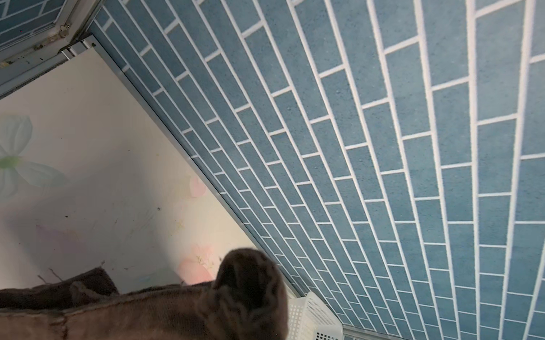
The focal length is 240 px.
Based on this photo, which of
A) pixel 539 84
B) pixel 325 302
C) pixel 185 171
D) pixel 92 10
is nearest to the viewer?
pixel 539 84

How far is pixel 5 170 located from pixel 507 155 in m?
0.686

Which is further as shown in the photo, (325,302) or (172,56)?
(325,302)

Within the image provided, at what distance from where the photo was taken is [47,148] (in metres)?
0.343

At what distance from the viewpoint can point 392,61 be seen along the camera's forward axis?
33.0 cm

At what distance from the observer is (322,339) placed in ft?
3.049

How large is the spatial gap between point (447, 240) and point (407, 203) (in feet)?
0.385

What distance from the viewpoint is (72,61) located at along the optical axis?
38.9 centimetres

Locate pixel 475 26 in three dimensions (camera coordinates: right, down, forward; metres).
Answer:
(0.212, -0.140, 0.286)

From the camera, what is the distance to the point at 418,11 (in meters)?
0.292

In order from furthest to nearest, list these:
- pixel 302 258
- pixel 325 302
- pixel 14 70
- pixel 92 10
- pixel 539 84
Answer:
pixel 325 302 → pixel 302 258 → pixel 92 10 → pixel 14 70 → pixel 539 84

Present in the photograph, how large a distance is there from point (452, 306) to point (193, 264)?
0.663 m

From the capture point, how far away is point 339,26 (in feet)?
1.059

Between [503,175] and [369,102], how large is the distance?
8.47 inches

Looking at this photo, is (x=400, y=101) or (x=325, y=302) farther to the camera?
(x=325, y=302)

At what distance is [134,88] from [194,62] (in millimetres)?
161

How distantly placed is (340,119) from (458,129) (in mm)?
154

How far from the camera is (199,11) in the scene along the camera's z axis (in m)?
0.363

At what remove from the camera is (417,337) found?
83.1 cm

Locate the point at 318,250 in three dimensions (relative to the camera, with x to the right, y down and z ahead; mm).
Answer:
(125, 213, 676)

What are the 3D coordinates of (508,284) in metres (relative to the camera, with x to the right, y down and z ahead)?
(0.475, 0.218, 0.518)

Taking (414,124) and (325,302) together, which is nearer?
(414,124)

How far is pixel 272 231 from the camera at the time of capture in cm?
69.2
